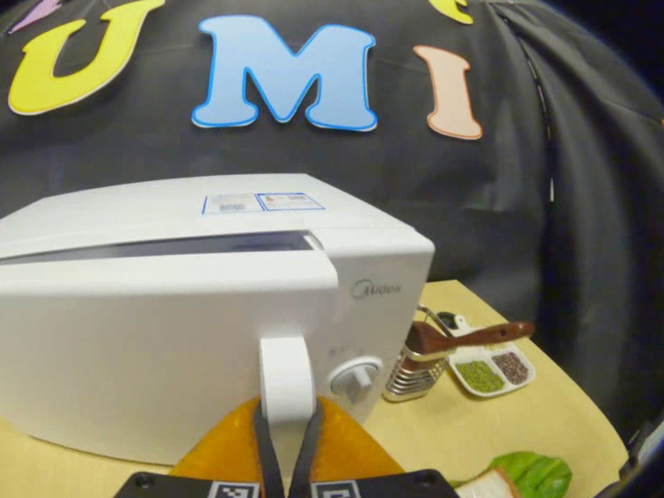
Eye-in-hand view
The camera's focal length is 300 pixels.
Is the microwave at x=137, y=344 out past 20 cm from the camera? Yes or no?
no

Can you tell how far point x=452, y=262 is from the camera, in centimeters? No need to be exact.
I'd estimate 71 cm.

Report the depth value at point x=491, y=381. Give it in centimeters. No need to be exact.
38 cm.

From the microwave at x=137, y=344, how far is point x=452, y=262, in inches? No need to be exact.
Best guess: 28 in.

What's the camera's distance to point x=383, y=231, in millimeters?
Maybe 174 mm.

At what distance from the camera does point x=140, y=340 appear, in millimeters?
The depth is 110 mm.

